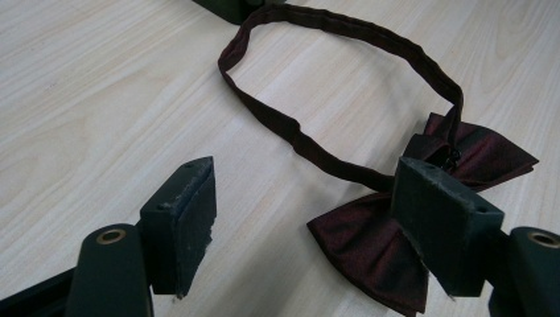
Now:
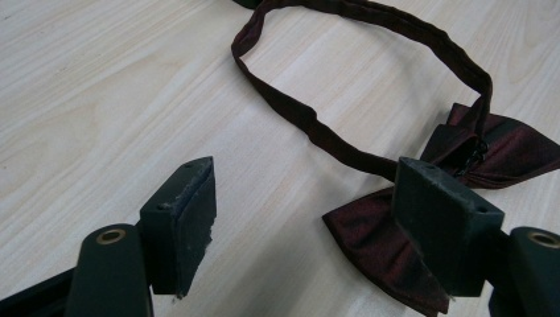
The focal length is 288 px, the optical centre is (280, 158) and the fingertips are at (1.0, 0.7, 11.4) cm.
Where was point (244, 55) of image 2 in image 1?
[231, 69]
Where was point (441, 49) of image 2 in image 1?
[417, 62]
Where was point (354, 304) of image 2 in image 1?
[339, 307]
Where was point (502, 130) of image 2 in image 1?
[474, 138]
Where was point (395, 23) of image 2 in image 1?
[374, 37]
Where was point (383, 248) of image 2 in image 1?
[365, 253]
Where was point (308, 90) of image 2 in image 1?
[292, 102]
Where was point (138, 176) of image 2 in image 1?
[128, 188]
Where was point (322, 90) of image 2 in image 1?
[306, 102]
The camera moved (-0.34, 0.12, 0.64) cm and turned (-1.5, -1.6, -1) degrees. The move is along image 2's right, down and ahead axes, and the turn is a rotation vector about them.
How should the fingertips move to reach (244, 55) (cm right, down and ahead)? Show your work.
In image 1: (231, 69)
Lens distortion: small
Corrected for the turn = (231, 69) rotated by (1.5, 1.6, 1) degrees = (240, 60)
Shift in y = 60 - 55 = 5 px, too small to triangulate
Estimated depth ≈ 18.1 cm
Right of the camera = (x - centre x) * depth / focal length = (244 - 280) * 18.1 / 288 = -2.3 cm
Down from the camera = (y - centre y) * depth / focal length = (55 - 158) * 18.1 / 288 = -6.5 cm
From the fingertips = (right, down, depth) - fingertips = (-2.3, -6.5, 18.1) - (1.0, 0.7, 11.4) = (-3.3, -7.2, 6.7) cm
Between the fingers? no
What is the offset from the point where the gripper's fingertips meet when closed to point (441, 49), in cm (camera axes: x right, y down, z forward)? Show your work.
In image 1: (417, 62)
Lens distortion: small
Corrected for the turn = (417, 62) rotated by (1.5, 1.6, 1) degrees = (430, 55)
Shift in x = 430 - 441 = -11 px
Pixels from centre = 430 - 280 = 150 px
Depth = (focal length * move right - pixels from centre * move ahead) / shift = (288 * (-0.34) - 150 * 0.64) / (-11) = (-97.92 - 96) / (-11) = -193.92 / (-11) = 17.6 cm
Right of the camera ≈ 10.0 cm
Down from the camera ≈ -6.8 cm
From the fingertips = (right, down, depth) - fingertips = (10.0, -6.8, 17.6) - (1.0, 0.7, 11.4) = (9.0, -7.5, 6.2) cm
Between the fingers? no
